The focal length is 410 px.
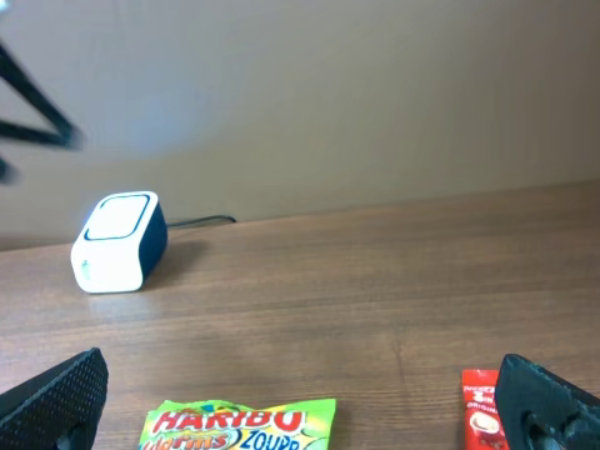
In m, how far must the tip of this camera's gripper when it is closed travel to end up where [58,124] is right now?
0.251

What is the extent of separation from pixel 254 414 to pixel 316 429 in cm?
4.5

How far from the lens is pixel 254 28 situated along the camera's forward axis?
516mm

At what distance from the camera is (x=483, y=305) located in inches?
15.47

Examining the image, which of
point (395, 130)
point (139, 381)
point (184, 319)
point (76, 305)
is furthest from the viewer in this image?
point (395, 130)

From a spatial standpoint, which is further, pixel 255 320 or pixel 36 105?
pixel 255 320

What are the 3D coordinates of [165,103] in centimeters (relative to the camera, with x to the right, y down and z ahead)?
(-18.7, -17.0, 56.2)

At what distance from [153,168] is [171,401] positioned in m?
0.375

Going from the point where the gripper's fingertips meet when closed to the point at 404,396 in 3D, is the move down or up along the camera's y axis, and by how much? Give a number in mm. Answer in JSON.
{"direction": "down", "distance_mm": 97}

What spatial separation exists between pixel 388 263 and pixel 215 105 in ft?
1.039

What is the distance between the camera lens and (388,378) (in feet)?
1.077

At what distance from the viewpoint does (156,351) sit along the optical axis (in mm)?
393

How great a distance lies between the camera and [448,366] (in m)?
0.329

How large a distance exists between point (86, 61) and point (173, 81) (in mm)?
116

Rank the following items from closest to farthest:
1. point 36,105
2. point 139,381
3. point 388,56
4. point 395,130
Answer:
point 36,105, point 139,381, point 388,56, point 395,130

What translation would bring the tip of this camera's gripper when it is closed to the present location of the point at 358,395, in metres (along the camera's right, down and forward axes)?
(0.045, 0.098, 0.220)

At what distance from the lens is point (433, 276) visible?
1.466 feet

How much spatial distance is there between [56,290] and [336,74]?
18.26 inches

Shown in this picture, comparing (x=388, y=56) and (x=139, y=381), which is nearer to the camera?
(x=139, y=381)

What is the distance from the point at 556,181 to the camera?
0.606 metres

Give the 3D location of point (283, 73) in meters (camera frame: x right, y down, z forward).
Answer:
(-0.022, -0.203, 0.542)

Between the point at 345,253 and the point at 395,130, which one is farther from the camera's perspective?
the point at 395,130

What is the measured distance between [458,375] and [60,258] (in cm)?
56.7

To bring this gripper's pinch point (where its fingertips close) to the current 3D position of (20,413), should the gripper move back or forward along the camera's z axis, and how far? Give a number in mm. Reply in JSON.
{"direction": "back", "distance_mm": 28}

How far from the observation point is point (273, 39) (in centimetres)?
52.2

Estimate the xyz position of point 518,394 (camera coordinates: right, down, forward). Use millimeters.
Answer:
(47, 36, 86)

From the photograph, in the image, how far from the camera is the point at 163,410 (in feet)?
1.002
